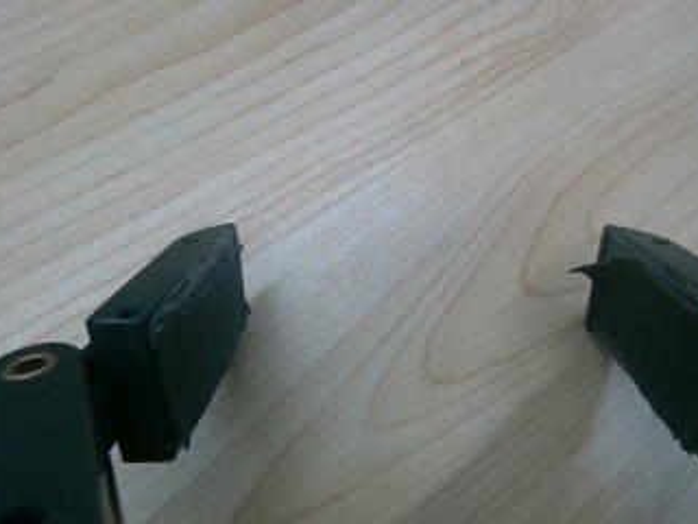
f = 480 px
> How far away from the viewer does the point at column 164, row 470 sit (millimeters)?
94
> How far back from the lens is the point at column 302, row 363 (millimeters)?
100
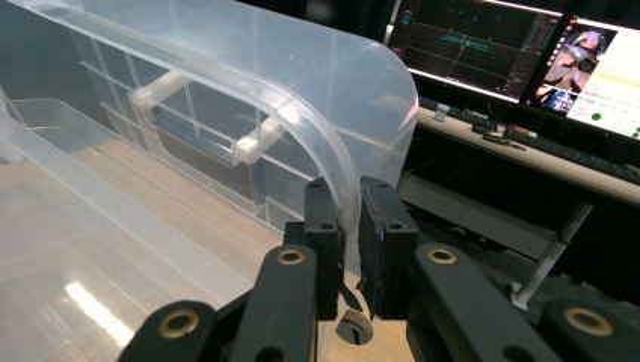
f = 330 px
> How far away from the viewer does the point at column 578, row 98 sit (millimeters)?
1252
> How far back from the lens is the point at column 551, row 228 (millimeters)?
1773
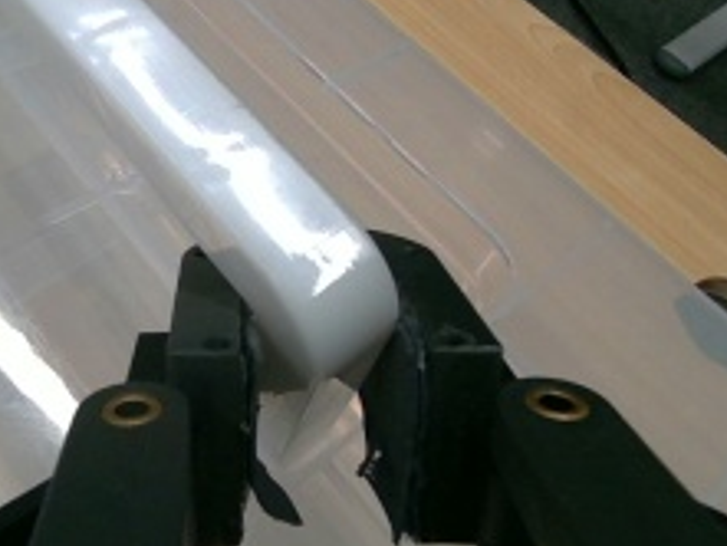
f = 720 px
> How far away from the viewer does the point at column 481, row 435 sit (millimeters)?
81
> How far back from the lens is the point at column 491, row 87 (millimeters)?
418
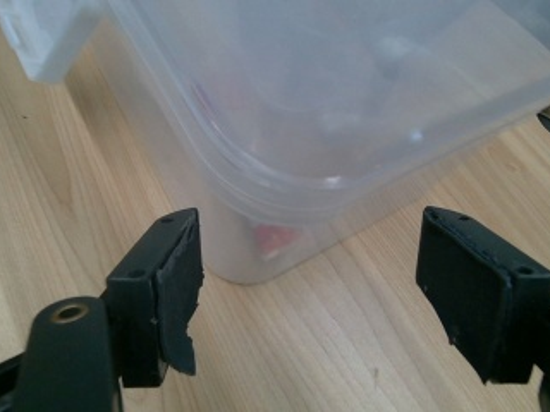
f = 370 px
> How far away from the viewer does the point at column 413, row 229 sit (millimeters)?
243
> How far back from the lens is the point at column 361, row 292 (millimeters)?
214
